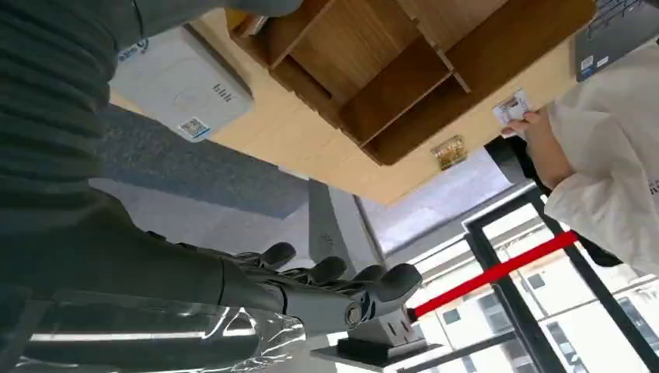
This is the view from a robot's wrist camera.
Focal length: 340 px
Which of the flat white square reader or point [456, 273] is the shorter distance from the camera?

Looking at the flat white square reader and point [456, 273], the camera sits closer to the flat white square reader.

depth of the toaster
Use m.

This photo doesn't show any toaster.

